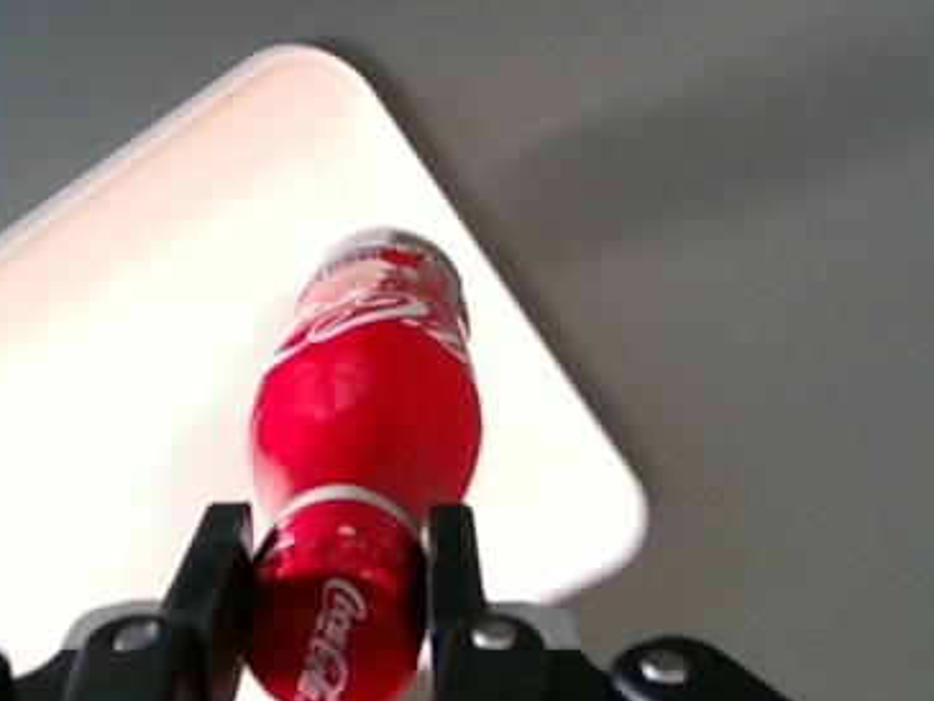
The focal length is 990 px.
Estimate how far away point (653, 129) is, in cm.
38.5
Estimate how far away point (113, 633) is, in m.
0.109
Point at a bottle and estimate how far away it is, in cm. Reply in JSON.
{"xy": [367, 425], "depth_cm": 17.4}
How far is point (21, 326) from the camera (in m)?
0.430
